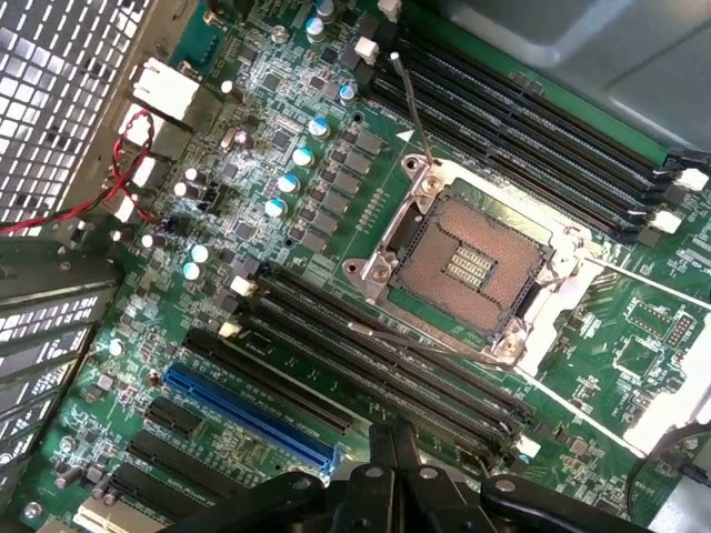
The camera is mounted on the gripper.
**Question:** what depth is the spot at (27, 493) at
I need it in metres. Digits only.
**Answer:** 0.227

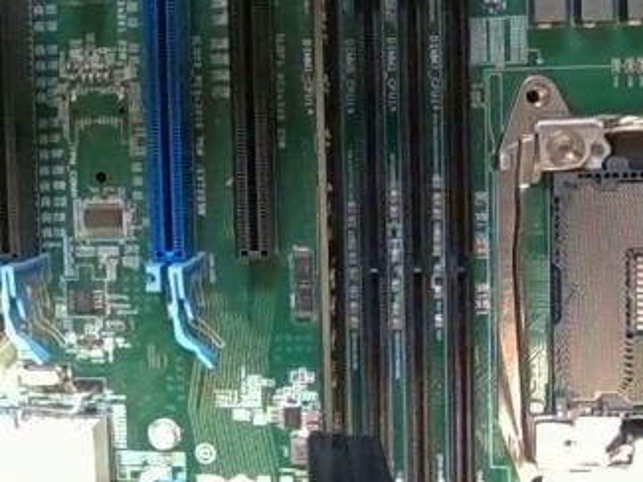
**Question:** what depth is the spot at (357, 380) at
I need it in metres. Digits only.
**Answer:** 0.195

